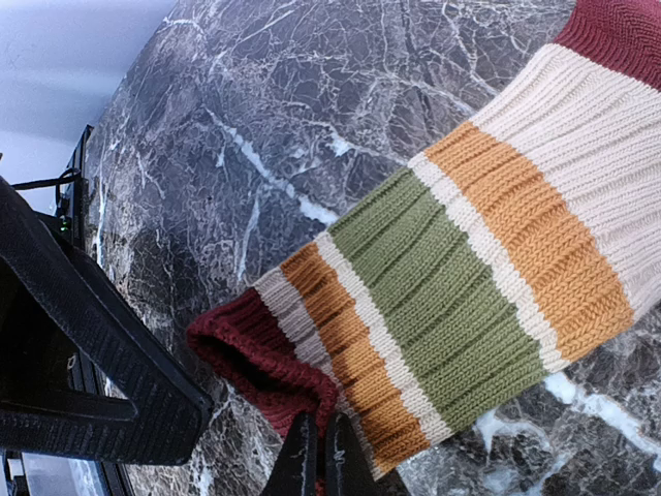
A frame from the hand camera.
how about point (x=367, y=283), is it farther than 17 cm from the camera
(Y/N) N
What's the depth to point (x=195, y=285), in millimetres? 156 mm
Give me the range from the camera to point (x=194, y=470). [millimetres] 132 mm
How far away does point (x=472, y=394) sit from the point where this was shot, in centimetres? 7.4 cm
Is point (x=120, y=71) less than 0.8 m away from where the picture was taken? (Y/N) Y
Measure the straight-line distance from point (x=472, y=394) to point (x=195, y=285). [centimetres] 12.5 cm
